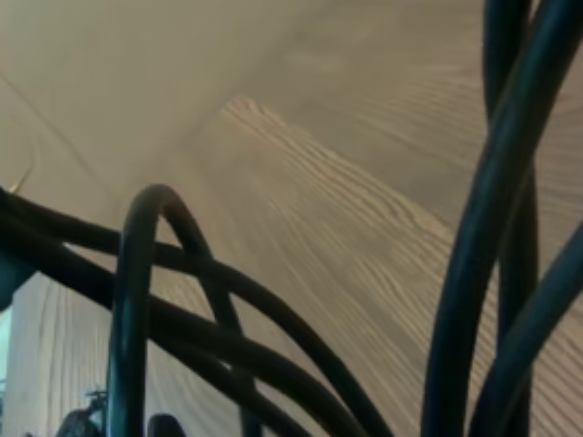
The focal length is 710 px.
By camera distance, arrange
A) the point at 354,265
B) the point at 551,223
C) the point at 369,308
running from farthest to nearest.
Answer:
the point at 354,265 > the point at 369,308 > the point at 551,223

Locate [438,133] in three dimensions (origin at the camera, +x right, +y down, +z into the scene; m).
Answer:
(0.112, -0.068, 0.588)

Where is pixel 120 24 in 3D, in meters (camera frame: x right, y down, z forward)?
(-0.223, -0.255, 0.893)

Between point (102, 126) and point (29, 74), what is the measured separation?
12.1 cm

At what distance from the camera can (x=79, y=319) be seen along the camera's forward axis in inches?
29.42

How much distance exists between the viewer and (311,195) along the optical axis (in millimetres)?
637

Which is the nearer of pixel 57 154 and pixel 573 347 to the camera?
pixel 573 347

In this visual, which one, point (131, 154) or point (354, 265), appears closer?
point (354, 265)

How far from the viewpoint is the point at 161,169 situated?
0.933 meters

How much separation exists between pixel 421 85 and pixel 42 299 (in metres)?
0.521

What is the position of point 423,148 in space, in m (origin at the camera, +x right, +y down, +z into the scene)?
(0.100, -0.056, 0.585)

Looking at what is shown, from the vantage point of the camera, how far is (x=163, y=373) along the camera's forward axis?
1.861 feet

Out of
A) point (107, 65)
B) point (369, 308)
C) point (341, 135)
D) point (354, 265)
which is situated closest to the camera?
point (369, 308)

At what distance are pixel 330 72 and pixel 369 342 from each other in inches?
17.13

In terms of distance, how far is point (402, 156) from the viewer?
594 millimetres

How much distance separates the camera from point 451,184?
527 millimetres

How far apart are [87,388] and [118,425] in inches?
22.80

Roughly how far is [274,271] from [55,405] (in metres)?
0.247

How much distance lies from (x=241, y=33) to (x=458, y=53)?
1.231ft

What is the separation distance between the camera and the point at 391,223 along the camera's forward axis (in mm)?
536

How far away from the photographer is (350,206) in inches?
22.96

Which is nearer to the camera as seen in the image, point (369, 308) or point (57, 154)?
point (369, 308)

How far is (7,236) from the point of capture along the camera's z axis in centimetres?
9.9
